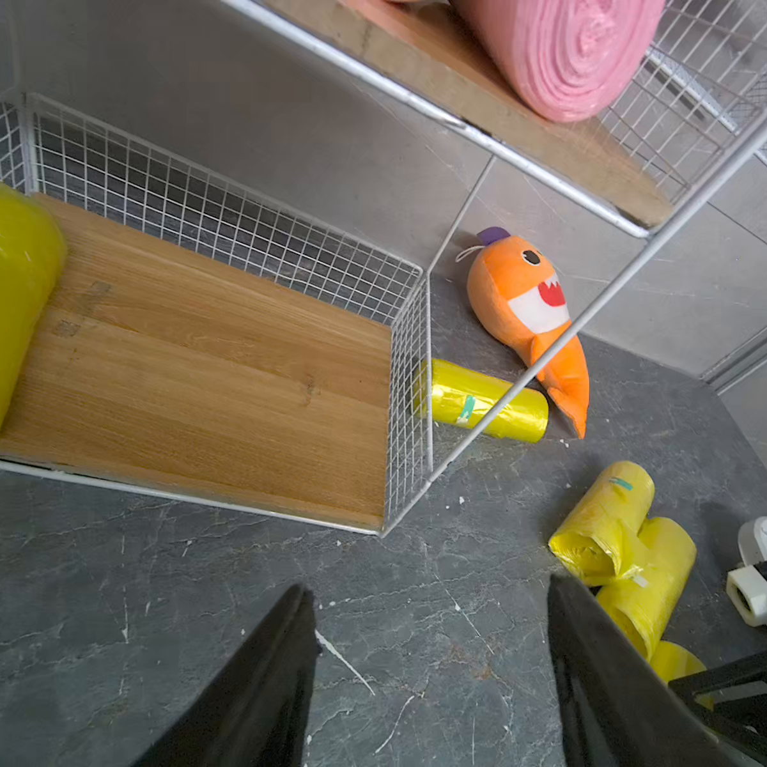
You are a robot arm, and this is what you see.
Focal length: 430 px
Prompt: gripper to the outermost pink roll near (569, 49): go left or go right? Reply in plain English.
Response: Relative to the end effector, the outermost pink roll near (569, 49) falls on the right.

Prompt: How much more forward travel do the fingers need to be level with the outermost pink roll near (569, 49)? Measure in m. Reply in plain English.
Response: The forward distance from the fingertips along the tool axis to the outermost pink roll near (569, 49) is 0.092 meters.

Prompt: tool tip to the yellow roll near (594, 541), distance please
Measure in m. Reply in plain English.
Response: The yellow roll near (594, 541) sits 0.286 meters from the gripper's fingertips.

Prompt: Looking at the wrist camera feed, what's the up/down separation between the outermost pink roll near (569, 49) and the gripper's pointing line? Measure in m. Reply in plain English.
Response: In the tool frame, the up-or-down offset from the tool line to the outermost pink roll near (569, 49) is 0.109 meters up.

